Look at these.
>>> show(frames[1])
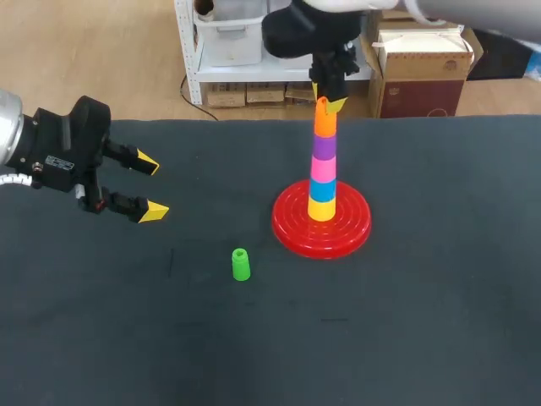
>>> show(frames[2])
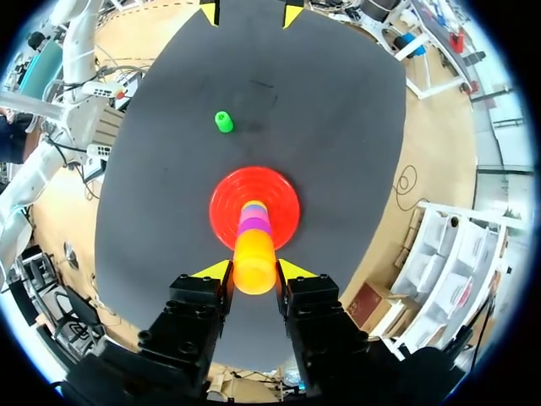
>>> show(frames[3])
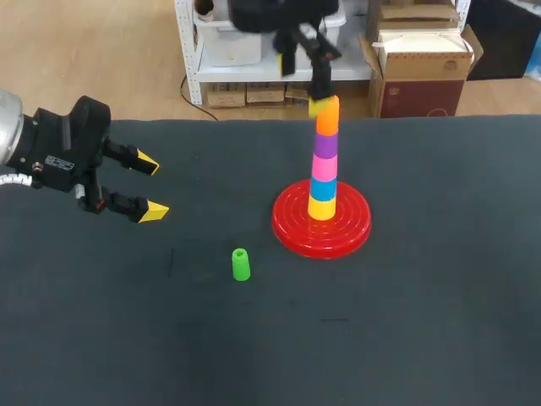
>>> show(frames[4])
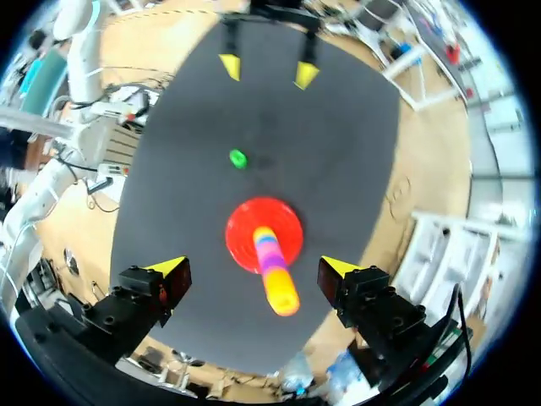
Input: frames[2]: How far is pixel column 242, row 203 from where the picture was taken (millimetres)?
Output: Approx. 323mm
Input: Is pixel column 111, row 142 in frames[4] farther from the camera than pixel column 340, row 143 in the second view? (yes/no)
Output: Yes
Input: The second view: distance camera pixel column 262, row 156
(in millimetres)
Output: Approx. 337mm
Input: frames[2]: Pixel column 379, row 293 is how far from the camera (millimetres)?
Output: Approx. 973mm
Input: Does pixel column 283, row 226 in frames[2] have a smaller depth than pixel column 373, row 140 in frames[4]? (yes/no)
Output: Yes
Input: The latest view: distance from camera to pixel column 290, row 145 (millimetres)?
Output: Approx. 396mm
